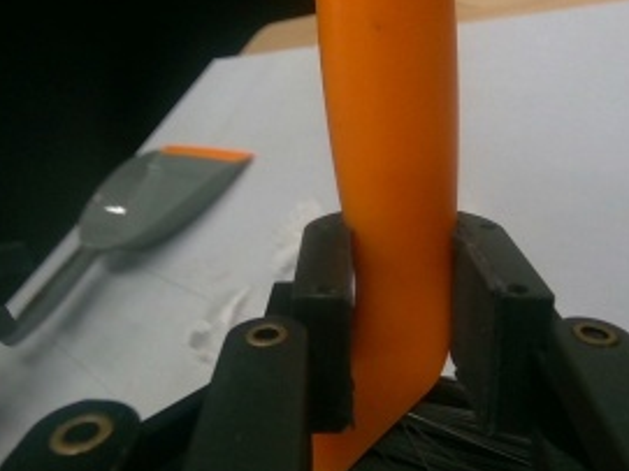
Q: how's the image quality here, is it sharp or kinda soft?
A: it's a bit soft and grainy, with a very dark background in the upper left.
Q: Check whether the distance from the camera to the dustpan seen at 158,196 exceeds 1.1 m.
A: no
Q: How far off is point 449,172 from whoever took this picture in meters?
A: 0.090 m
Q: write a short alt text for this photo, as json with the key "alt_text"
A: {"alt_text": "a black gripper holding an orange-handled brush over a white surface, with a grey dustpan and some white scraps nearby"}
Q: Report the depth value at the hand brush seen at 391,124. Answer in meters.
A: 0.085 m
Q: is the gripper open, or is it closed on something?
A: closed on something
